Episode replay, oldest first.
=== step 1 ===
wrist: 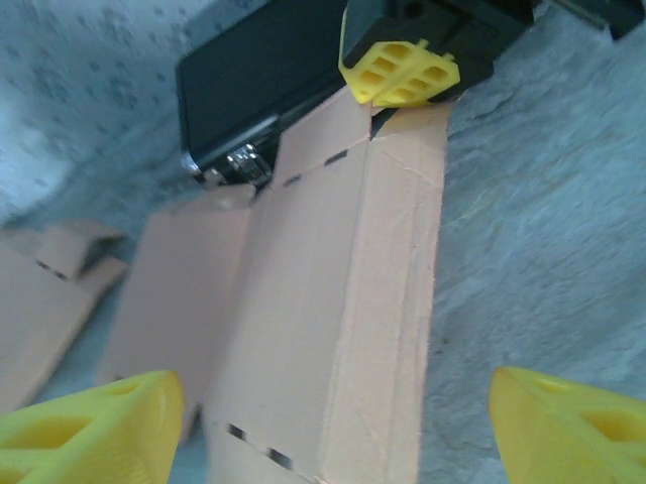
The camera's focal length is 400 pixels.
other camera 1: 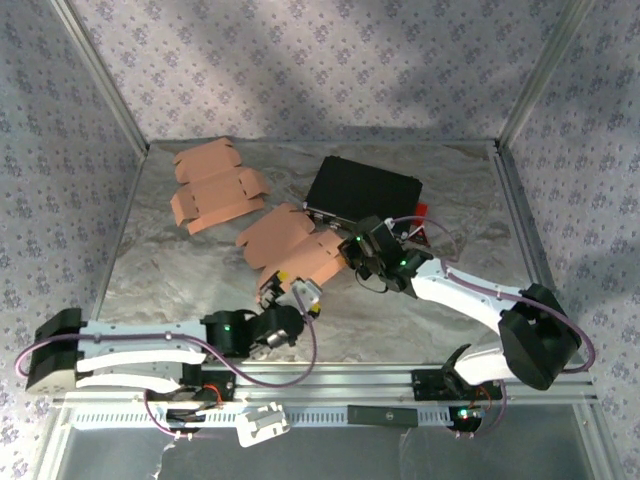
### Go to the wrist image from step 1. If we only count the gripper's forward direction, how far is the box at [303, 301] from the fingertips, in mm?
82 millimeters

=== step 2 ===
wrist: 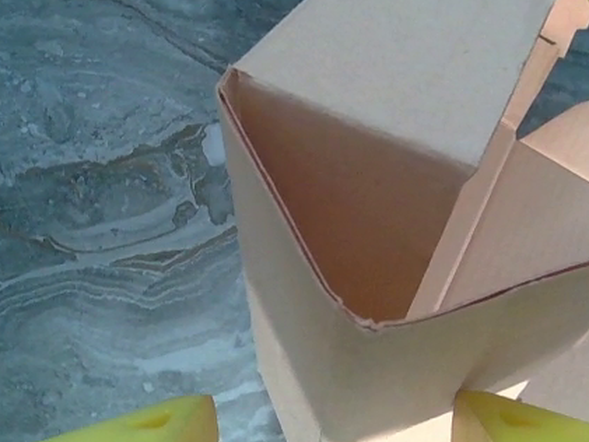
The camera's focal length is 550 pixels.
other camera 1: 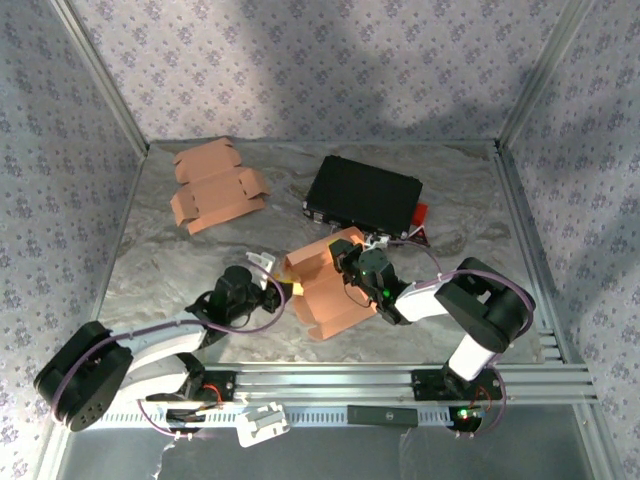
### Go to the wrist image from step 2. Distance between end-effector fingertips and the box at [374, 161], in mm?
46 millimeters

